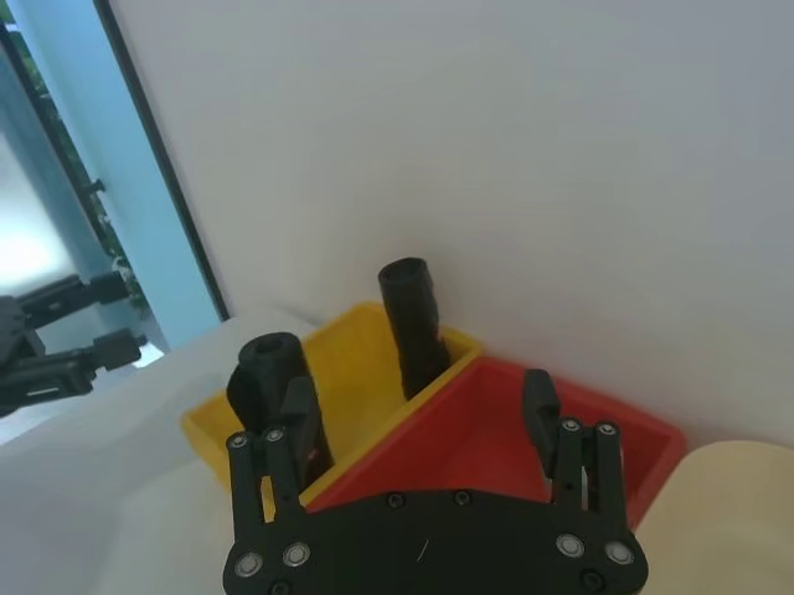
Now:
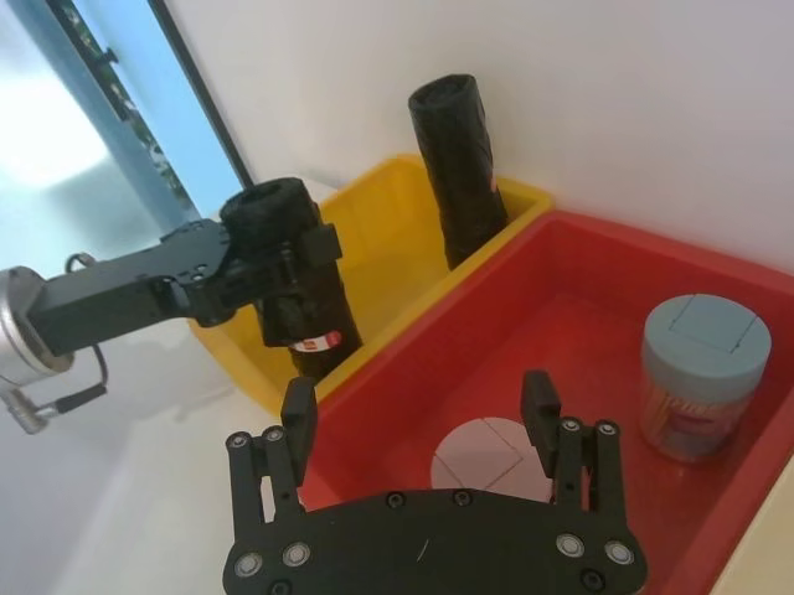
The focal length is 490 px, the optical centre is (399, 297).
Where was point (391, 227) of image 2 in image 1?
[356, 360]
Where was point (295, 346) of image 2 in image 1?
hidden
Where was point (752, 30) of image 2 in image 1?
[596, 258]
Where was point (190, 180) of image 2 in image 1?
[157, 297]
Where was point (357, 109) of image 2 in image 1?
[332, 264]
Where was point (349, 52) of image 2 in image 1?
[329, 224]
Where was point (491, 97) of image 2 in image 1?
[438, 271]
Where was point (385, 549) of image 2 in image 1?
on the gripper
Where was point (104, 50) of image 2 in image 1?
[94, 180]
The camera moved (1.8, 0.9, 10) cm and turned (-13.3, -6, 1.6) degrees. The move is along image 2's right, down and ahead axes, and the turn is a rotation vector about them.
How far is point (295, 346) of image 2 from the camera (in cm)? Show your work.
Match in image 1: hidden, so can't triangulate
Estimated depth ≈ 29.1 cm
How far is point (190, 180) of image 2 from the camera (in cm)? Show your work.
Match in image 1: (157, 297)
Lens distortion: small
Corrected for the turn = (157, 297) rotated by (13.3, 6, -1.6) degrees = (211, 190)
Disparity in x = 211 - 190 = 21 px
Pixels from centre = 211 - 399 = -188 px
Depth = (focal length * move right - pixels from centre * move ahead) / disparity = (490 * 1.8 - (-188) * 10) / 21 = (882 - (-1880)) / 21 = 2762 / 21 = 131.5 cm
